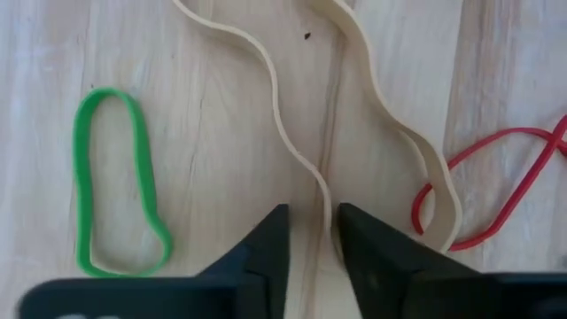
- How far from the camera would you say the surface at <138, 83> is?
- 0.110 m.
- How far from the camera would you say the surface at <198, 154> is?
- 0.110 m.
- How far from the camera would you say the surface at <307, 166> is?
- 0.101 m.
